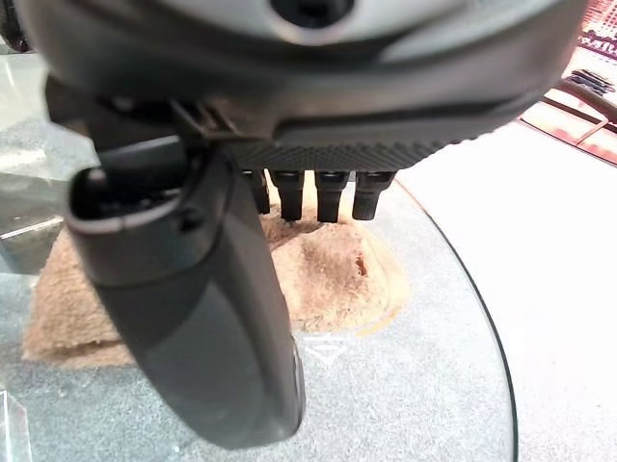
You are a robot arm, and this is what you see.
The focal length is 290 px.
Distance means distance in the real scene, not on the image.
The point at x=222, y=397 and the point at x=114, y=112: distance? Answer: Roughly 3 in.
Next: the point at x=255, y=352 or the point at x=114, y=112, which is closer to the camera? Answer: The point at x=114, y=112.
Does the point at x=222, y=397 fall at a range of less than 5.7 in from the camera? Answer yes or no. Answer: Yes.
